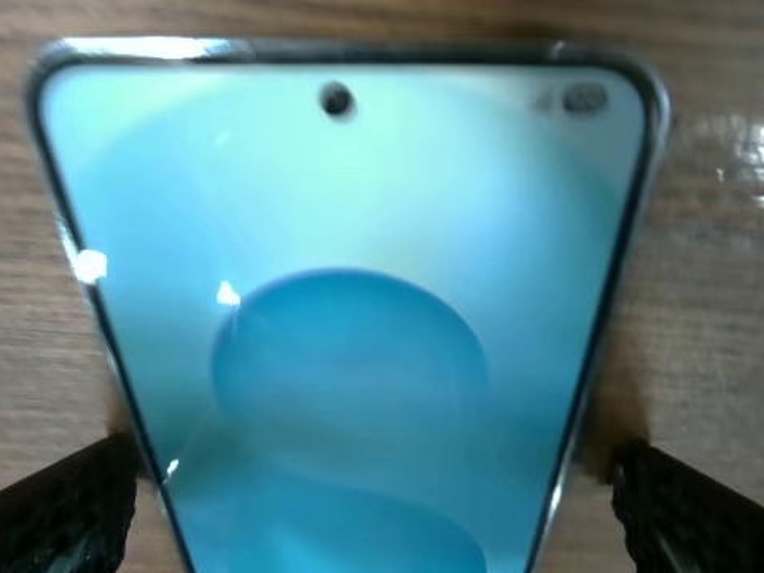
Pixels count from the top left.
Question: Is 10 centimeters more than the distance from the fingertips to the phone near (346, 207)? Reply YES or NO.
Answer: YES

